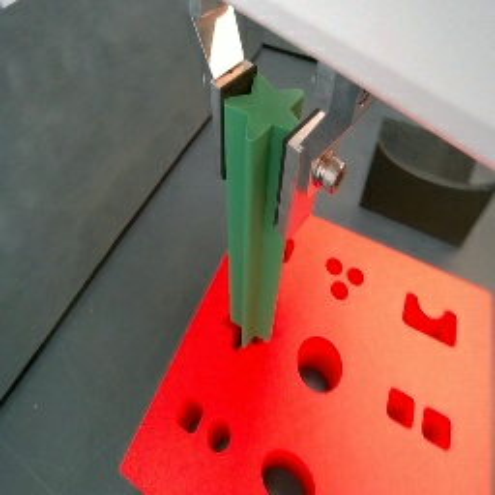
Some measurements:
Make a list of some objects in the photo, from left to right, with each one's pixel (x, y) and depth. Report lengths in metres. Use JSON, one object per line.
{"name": "red board with holes", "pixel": [374, 376], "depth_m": 0.232}
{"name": "black curved block", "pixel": [416, 180], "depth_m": 0.323}

